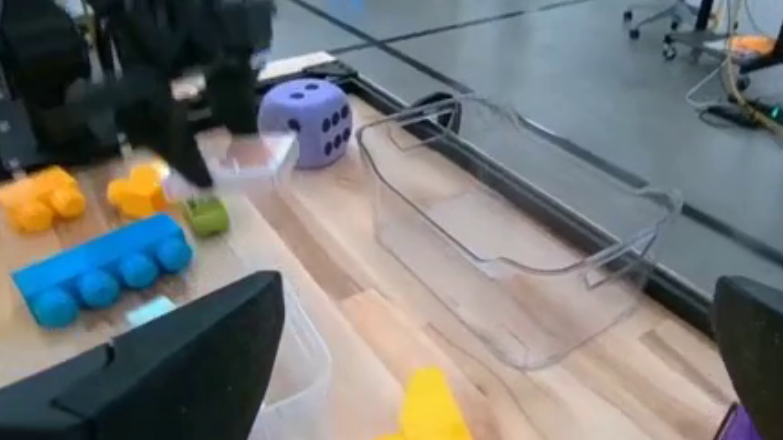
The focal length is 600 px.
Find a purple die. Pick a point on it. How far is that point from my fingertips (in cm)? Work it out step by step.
Where the fingertips would meet: pixel (503, 296), depth ≈ 10.9 cm
Purple die: pixel (305, 110), depth ≈ 65.0 cm
Forward = object depth - fingertip depth = 65.0 - 10.9 = 54.1 cm
Right of the fingertips ≈ -16.3 cm
Down from the fingertips ≈ -11.1 cm
Straight-line distance = √(forward² + right² + down²) = √(54.1² + (-16.3)² + (-11.1)²) = 57.6 cm
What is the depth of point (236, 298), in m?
0.091
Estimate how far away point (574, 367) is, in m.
0.450
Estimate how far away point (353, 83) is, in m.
0.852
